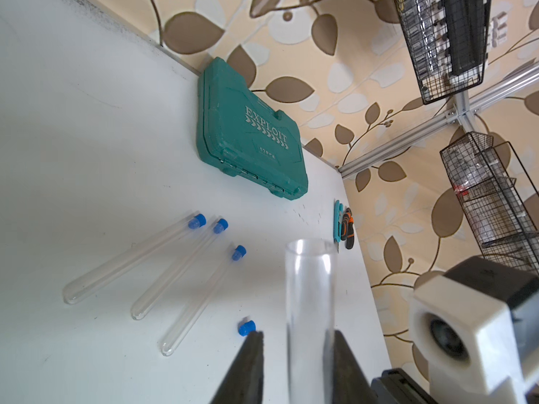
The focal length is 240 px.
**Question:** Counting the tube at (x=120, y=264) and the blue stopper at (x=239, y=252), how many lie further left in the image than the blue stopper: none or one?
**Answer:** One

**Question:** A rope from the camera is just long enough to reach the tube. Would it reach the blue stopper too?
**Answer:** No

**Question:** Starting at the camera, which would the arm touch after the longer straight move, the tube or the blue stopper?
**Answer:** The blue stopper

**Question:** Which direction, right or left, in the image should the blue stopper be carried to place it onto the tube?
**Answer:** Left

